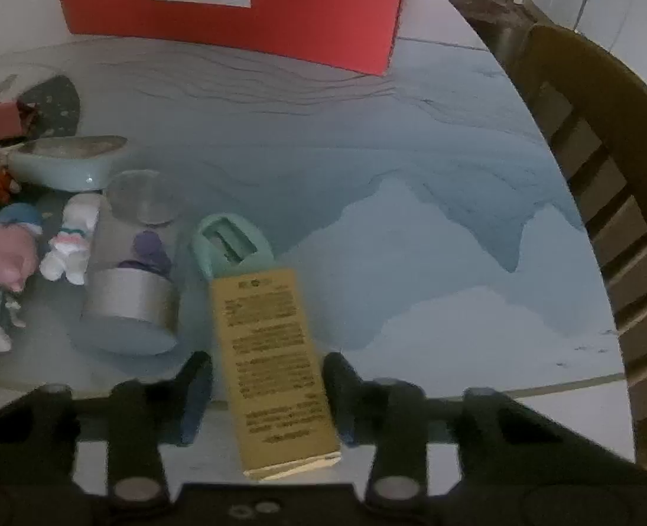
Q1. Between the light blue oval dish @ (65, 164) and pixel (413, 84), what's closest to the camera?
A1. The light blue oval dish @ (65, 164)

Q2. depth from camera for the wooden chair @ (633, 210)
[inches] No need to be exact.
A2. 13in

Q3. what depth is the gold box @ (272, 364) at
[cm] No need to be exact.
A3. 13cm

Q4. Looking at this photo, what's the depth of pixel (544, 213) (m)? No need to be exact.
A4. 0.23m

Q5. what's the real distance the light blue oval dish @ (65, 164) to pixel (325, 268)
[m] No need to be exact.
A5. 0.13m

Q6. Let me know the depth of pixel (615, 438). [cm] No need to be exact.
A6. 16cm

